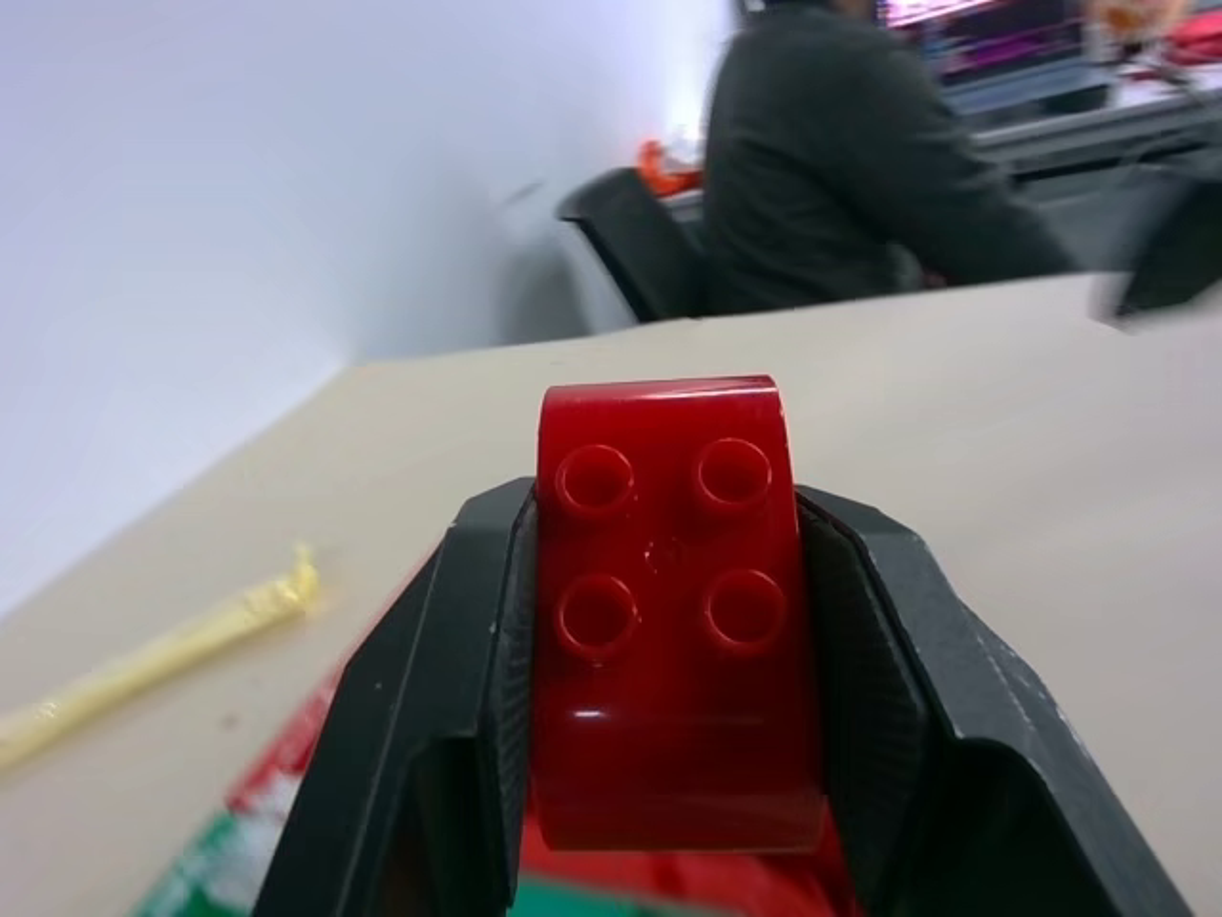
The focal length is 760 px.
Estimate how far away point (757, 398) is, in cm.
9.3
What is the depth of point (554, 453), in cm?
9.3
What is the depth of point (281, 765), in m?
0.30
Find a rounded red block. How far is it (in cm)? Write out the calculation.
Pixel: (676, 711)
Endpoints: (659, 383), (680, 849)
Size in pixels = √((680 - 659)² + (849 - 383)²) = 466 px
Physical size ≈ 5.4 cm
Depth = focal length · physical size / size in pixels = 760 · 5.4 / 466 = 8.8 cm
